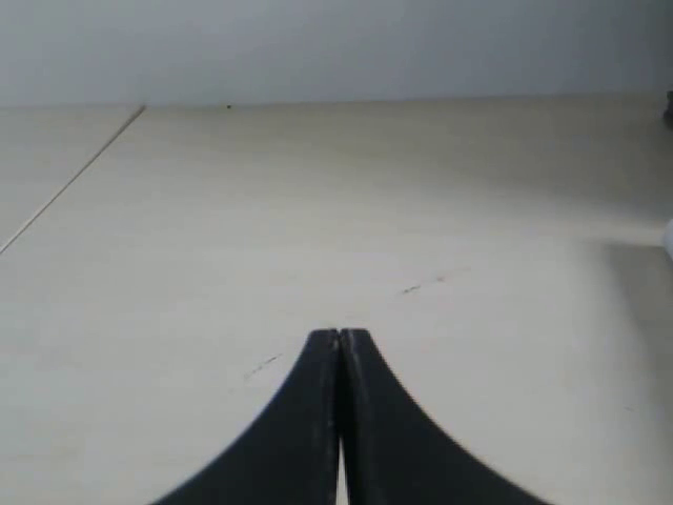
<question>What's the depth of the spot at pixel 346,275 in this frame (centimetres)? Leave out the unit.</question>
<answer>39.7</answer>
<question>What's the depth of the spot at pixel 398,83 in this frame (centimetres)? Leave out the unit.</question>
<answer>65.0</answer>
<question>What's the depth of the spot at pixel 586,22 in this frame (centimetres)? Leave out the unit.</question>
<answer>58.4</answer>
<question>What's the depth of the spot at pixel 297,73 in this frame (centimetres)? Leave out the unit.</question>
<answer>65.4</answer>
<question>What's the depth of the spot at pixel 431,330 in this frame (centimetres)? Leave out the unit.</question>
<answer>34.5</answer>
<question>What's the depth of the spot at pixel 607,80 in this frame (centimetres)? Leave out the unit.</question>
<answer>62.0</answer>
